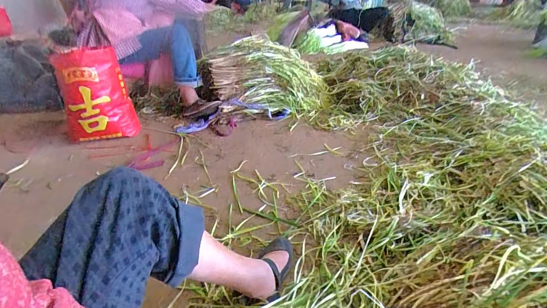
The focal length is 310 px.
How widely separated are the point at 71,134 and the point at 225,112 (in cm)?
68.0

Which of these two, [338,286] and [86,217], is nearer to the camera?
[86,217]

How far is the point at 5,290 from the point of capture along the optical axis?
196 millimetres

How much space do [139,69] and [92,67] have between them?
1.314ft

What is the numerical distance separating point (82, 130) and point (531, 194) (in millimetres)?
1606

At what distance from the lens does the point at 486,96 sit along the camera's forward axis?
1443 mm

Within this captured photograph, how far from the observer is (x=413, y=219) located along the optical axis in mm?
846

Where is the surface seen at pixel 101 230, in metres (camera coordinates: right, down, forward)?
(-0.228, 0.101, 0.407)

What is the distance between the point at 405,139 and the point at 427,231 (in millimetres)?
578

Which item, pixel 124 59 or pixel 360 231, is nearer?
pixel 360 231

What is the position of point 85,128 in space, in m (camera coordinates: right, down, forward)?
(-0.798, -0.107, 1.298)

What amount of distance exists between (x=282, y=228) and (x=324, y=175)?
1.009 feet

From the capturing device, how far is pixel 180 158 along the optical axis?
1213 millimetres

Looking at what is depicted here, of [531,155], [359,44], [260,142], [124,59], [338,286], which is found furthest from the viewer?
[359,44]

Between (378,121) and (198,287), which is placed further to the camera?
(378,121)

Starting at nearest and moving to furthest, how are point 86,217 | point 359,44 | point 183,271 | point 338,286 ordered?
point 86,217 → point 183,271 → point 338,286 → point 359,44

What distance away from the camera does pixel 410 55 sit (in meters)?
1.701

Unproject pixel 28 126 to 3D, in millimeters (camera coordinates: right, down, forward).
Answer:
(-1120, -127, 1403)

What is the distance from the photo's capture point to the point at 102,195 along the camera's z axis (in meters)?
0.428

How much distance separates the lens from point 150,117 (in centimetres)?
161.1

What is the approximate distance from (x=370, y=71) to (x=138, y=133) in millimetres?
1206

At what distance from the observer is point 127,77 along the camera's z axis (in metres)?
1.640

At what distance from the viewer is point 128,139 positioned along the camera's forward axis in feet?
4.453
